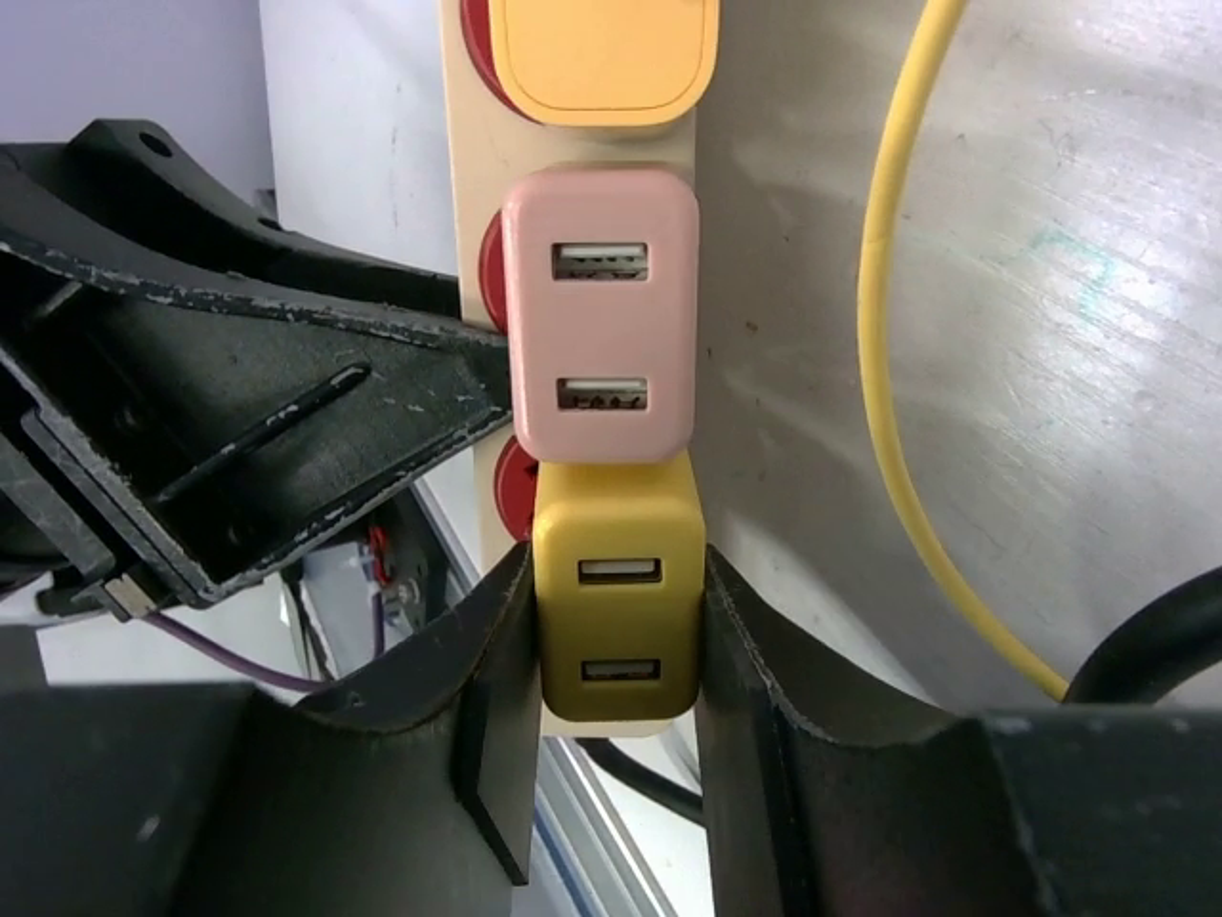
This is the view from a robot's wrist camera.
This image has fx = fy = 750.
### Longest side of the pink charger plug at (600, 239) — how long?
4.1 cm

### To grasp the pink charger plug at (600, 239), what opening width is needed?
2.6 cm

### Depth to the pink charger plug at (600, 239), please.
10.0 cm

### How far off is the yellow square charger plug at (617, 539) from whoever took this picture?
11.3 cm

